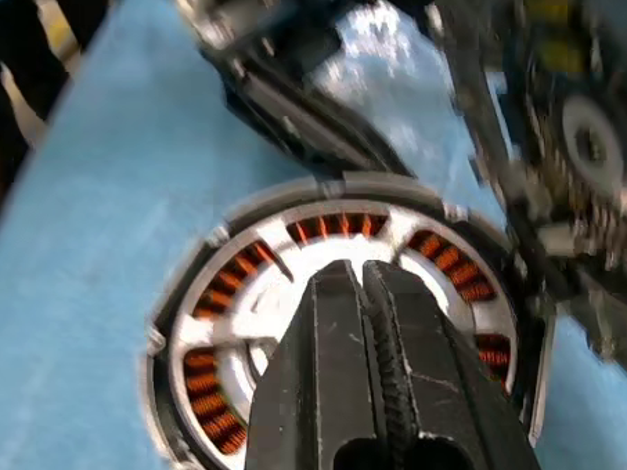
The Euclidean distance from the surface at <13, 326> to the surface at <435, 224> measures 155 millimeters.
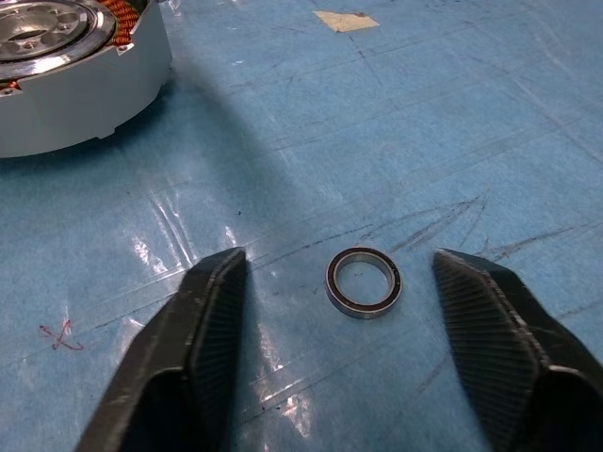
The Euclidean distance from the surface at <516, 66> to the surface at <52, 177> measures 197 millimeters.
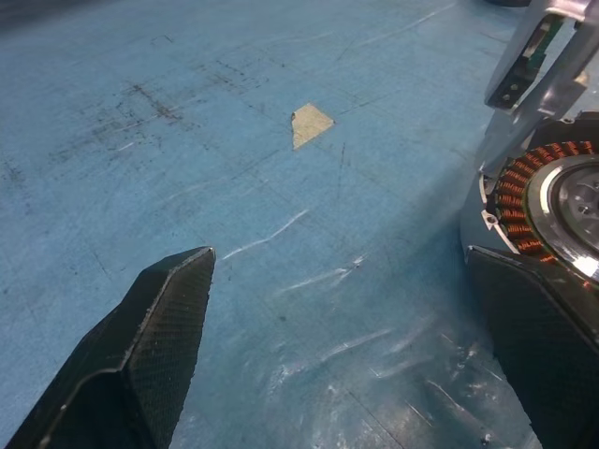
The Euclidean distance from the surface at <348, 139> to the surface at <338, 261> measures 73 millimeters.
